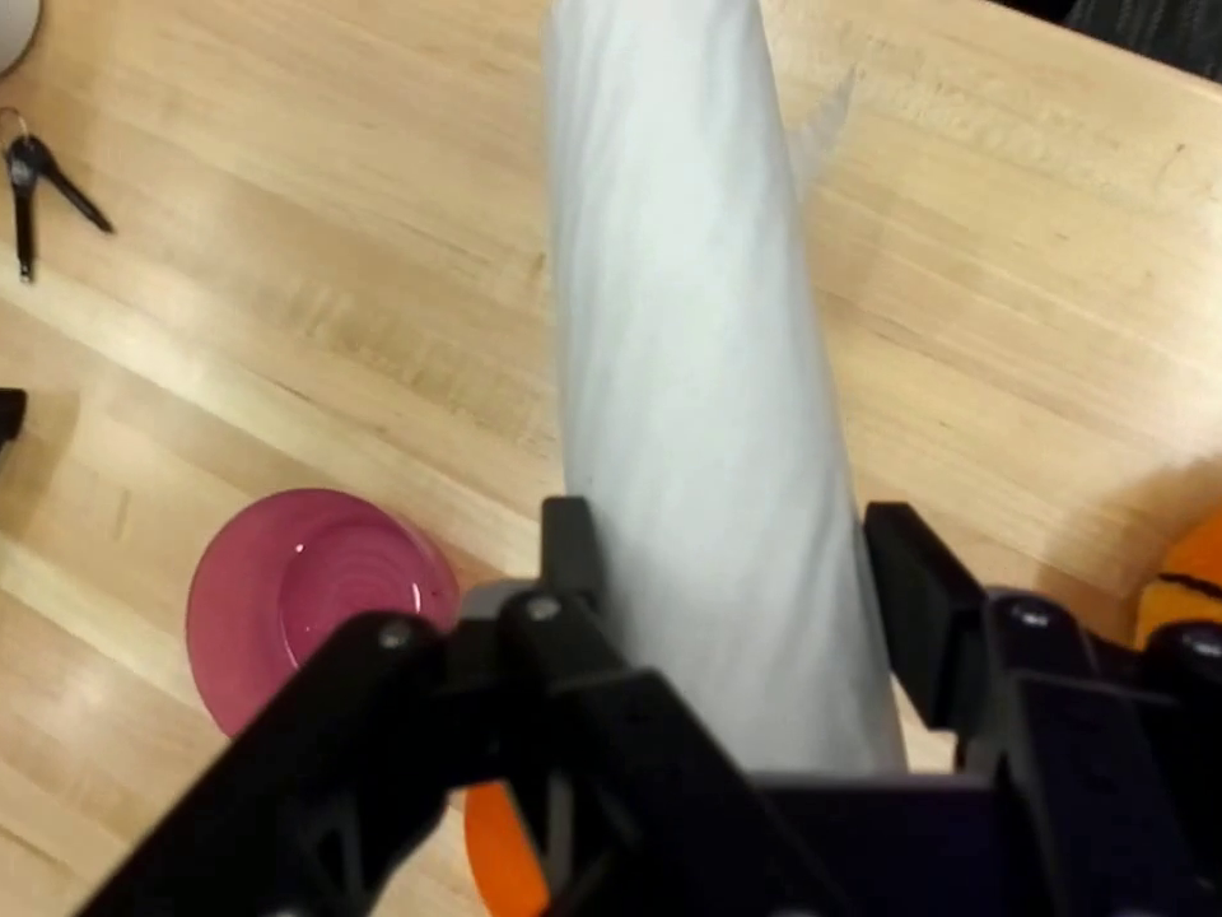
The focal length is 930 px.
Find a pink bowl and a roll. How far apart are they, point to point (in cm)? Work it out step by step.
Pink bowl: pixel (309, 562), depth ≈ 41.6 cm
Roll: pixel (705, 462), depth ≈ 14.9 cm
Difference across the image ≈ 14.3 cm
Depth difference = 41.6 − 14.9 = 26.7 cm
Distance = √(difference across the image² + depth difference²) = √(14.3² + 26.7²) = 30.3 cm
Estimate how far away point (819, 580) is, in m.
0.144
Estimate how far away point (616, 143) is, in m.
0.170
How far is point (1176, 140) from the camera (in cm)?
34.2
